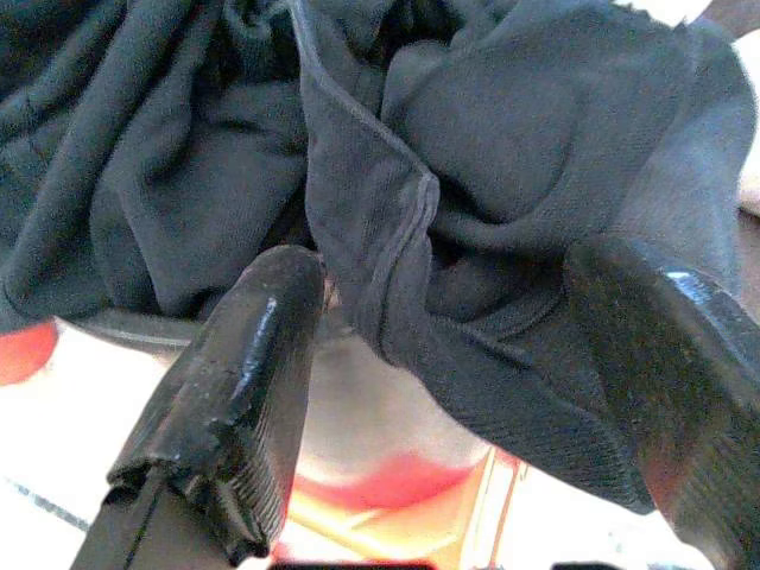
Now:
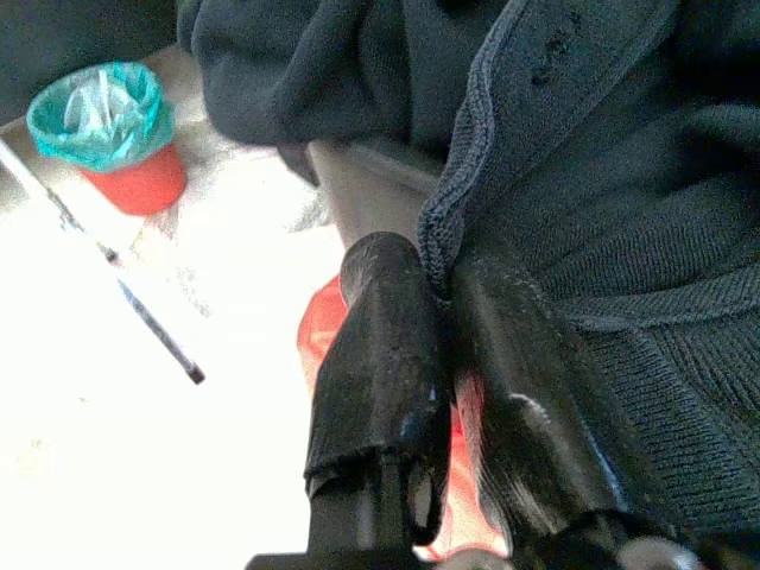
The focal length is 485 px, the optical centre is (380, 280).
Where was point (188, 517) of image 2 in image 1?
out of view
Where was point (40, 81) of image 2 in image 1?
out of view
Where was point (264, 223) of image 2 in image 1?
[114, 352]
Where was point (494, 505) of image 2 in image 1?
on the gripper
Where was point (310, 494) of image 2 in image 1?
on the gripper
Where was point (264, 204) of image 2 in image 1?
hidden
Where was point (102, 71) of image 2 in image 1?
out of view
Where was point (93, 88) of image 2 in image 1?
out of view
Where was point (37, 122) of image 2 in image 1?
out of view
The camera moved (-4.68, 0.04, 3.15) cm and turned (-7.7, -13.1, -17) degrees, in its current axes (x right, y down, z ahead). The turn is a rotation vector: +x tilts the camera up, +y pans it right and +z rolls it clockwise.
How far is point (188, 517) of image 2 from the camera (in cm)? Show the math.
Same point in image 1: out of view, so can't triangulate
Estimated depth ≈ 66.5 cm
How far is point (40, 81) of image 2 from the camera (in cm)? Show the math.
Same point in image 1: out of view, so can't triangulate
Estimated depth ≈ 82.0 cm
